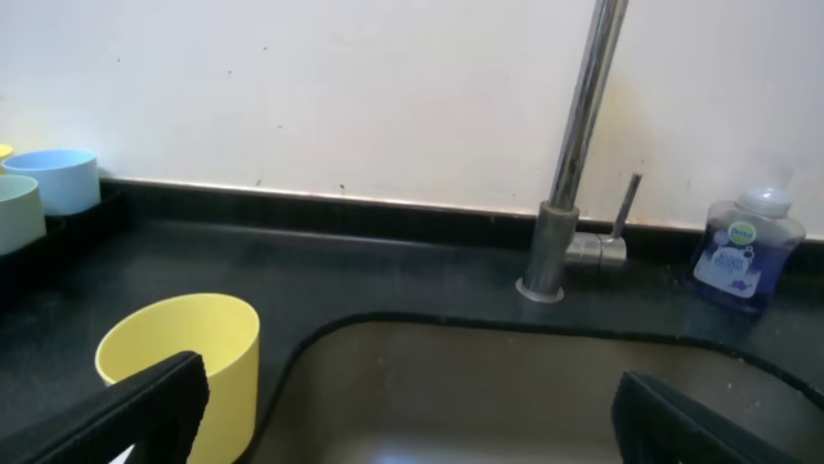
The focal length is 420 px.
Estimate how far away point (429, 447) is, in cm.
30.3
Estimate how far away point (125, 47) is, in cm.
43.5
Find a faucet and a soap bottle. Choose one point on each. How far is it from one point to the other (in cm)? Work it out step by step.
Faucet: at (561, 245), depth ≈ 40.1 cm
Soap bottle: at (751, 239), depth ≈ 40.2 cm
Difference in the image plane ≈ 18.3 cm
Depth difference = 40.2 - 40.1 = 0.1 cm
Straight-line distance = √(difference in the image plane² + depth difference²) = √(18.3² + 0.1²) = 18.3 cm
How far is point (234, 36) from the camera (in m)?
0.426
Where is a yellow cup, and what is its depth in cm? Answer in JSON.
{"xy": [204, 322], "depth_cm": 26.0}
